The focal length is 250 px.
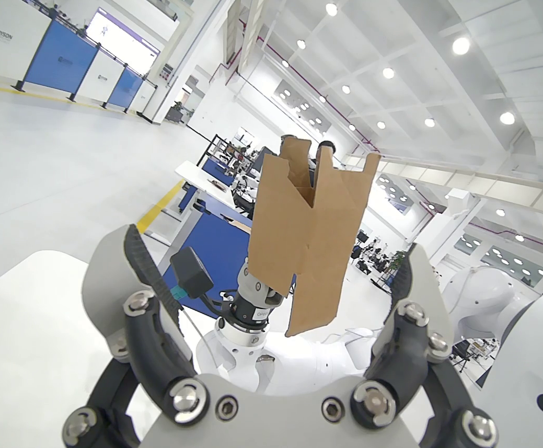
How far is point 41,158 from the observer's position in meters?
2.26

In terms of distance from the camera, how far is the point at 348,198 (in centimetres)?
25.9

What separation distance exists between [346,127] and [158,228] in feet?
19.16

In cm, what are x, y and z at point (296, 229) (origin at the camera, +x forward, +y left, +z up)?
(26.2, -2.6, -0.6)

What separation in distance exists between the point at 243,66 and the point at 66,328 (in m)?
7.27

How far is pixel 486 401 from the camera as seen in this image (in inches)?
13.55

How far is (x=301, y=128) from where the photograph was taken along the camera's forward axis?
664.4 cm

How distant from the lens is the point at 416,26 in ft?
10.17

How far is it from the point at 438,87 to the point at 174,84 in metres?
5.06

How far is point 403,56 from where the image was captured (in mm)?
3944

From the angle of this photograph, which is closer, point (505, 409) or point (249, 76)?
point (505, 409)

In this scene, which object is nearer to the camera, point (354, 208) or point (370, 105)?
point (354, 208)

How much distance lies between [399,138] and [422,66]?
2436 mm

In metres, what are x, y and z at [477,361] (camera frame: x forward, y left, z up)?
(4.568, -4.143, -2.754)

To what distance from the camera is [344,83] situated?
5785 millimetres

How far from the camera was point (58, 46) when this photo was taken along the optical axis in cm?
347.6

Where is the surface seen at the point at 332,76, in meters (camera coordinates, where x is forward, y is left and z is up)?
(5.838, -1.423, 3.451)

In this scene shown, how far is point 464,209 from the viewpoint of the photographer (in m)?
5.17

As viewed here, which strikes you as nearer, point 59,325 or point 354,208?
point 354,208

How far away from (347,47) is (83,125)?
15.534ft

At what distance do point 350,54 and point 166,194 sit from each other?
170.15 inches

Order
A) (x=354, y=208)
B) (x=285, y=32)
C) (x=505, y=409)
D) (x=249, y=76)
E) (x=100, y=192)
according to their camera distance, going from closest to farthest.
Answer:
(x=354, y=208)
(x=505, y=409)
(x=100, y=192)
(x=285, y=32)
(x=249, y=76)

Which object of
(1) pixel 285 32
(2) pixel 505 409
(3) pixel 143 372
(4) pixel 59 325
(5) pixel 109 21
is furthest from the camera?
(1) pixel 285 32
